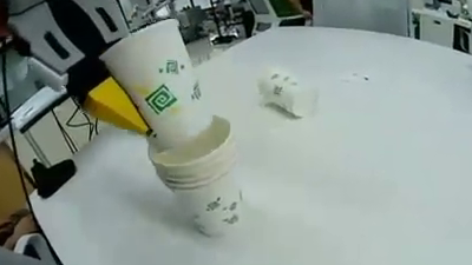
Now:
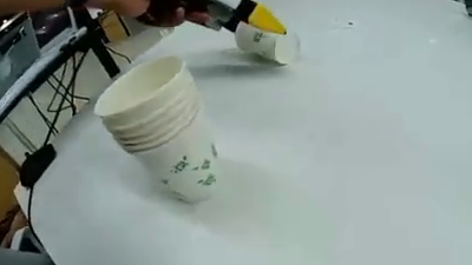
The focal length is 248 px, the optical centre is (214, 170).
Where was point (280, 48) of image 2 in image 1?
[298, 103]
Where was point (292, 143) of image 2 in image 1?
[306, 192]
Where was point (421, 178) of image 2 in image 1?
[416, 229]
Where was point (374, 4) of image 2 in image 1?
[390, 57]
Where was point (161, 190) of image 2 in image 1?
[185, 221]
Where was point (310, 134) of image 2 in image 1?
[323, 185]
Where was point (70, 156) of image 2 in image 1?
[89, 174]
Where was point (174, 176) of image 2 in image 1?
[205, 213]
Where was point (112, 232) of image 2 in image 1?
[133, 255]
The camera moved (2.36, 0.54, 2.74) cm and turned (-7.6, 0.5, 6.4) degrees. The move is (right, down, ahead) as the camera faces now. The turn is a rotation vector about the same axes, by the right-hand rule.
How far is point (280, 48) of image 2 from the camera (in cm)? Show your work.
Match in image 1: (298, 103)
Lens distortion: too large to triangulate
Estimated depth ≈ 31.5 cm
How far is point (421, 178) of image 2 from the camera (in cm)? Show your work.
Match in image 1: (416, 229)
Lens distortion: too large to triangulate
Estimated depth ≈ 16.2 cm
